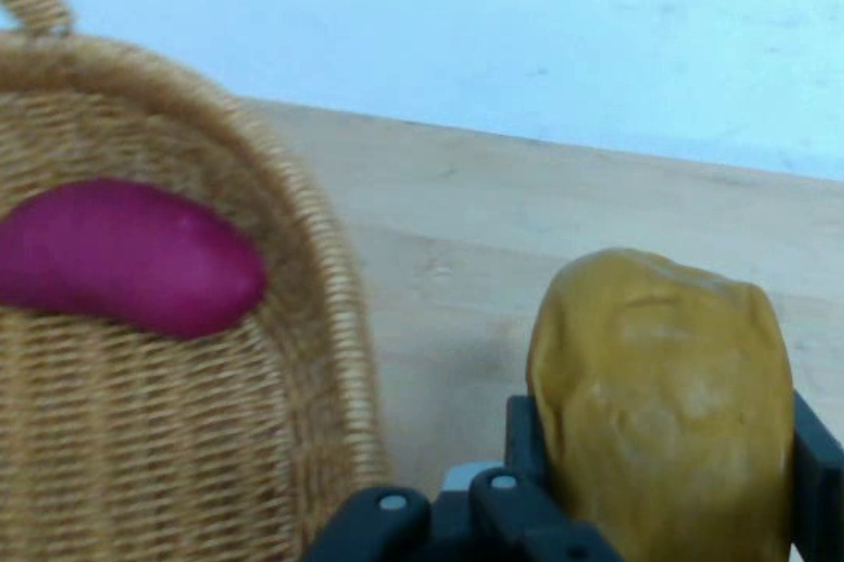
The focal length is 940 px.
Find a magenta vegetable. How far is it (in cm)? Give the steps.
Location: (135, 254)
Edges: (119, 319), (145, 186)
Size in the image = √((145 - 119)² + (319 - 186)²) = 136 px
True size ≈ 4.6 cm
Distance from the camera = focal length · true size / size in the image = 940 · 4.6 / 136 = 31.8 cm
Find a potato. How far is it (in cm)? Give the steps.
Location: (661, 374)
Edges: (541, 415), (793, 421)
Size in the image = √((793 - 541)² + (421 - 415)²) = 252 px
True size ≈ 4.5 cm
Distance from the camera = focal length · true size / size in the image = 940 · 4.5 / 252 = 16.8 cm
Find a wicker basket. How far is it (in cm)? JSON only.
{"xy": [171, 470], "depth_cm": 33.3}
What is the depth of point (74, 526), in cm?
33.0
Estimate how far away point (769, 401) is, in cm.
17.0
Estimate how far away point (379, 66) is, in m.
0.381
